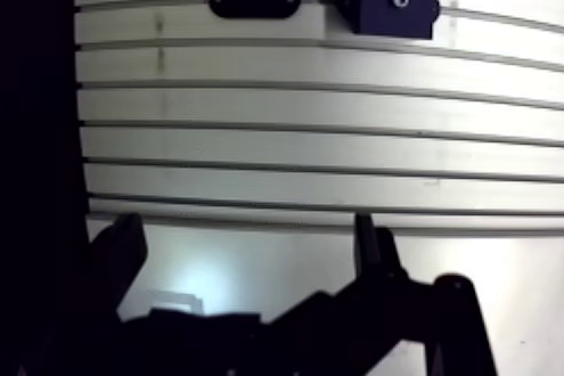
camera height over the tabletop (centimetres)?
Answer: 50.8 cm
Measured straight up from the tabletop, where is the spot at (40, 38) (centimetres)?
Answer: 2.0 cm
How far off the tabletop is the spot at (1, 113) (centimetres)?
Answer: 2.6 cm
